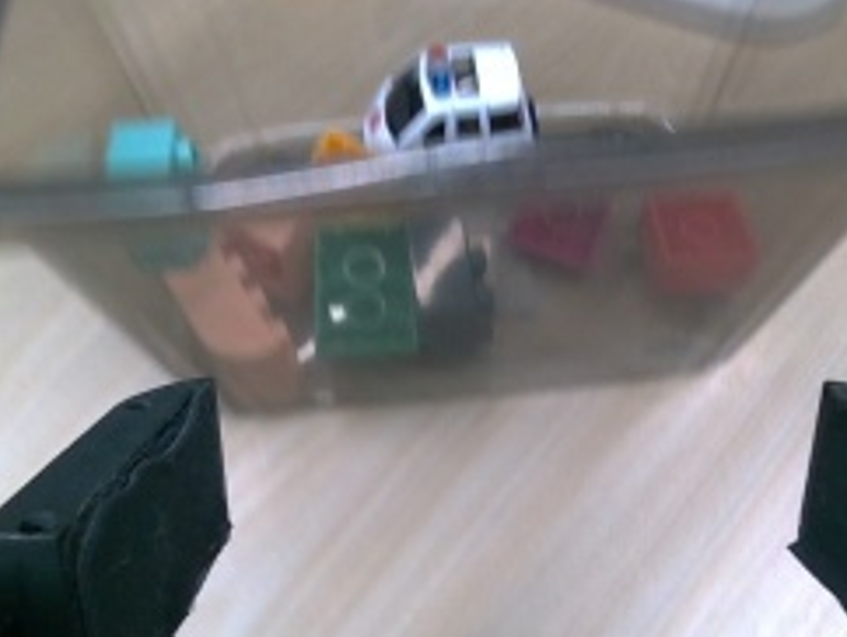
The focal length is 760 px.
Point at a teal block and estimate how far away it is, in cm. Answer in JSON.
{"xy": [362, 253], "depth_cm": 16.6}
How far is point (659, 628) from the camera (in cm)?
22.4
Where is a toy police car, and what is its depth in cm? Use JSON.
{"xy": [456, 99], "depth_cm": 26.2}
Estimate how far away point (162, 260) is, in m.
0.16
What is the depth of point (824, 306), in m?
0.27
